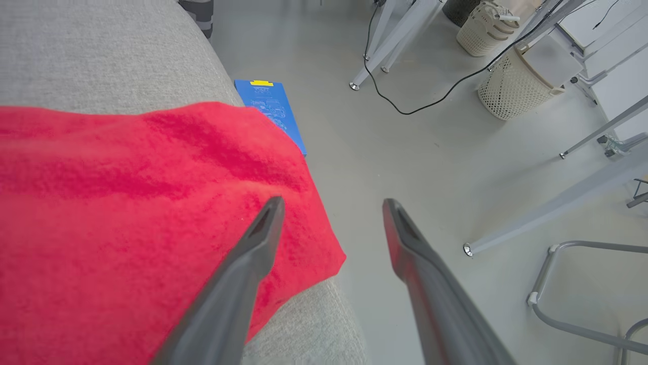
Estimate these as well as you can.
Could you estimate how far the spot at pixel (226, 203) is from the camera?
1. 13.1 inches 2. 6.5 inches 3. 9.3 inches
2
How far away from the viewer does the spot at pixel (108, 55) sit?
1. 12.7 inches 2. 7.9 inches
2
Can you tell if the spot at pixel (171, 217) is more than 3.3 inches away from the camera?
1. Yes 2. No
1
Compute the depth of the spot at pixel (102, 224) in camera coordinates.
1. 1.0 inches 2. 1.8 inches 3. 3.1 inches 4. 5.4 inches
4
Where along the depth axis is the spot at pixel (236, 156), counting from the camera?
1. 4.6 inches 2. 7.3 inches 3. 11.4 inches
2
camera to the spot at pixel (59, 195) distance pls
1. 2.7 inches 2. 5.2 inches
2
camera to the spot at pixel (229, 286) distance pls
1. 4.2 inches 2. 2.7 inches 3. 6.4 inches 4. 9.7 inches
2
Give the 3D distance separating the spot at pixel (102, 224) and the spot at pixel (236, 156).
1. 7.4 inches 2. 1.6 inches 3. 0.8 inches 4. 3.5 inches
4
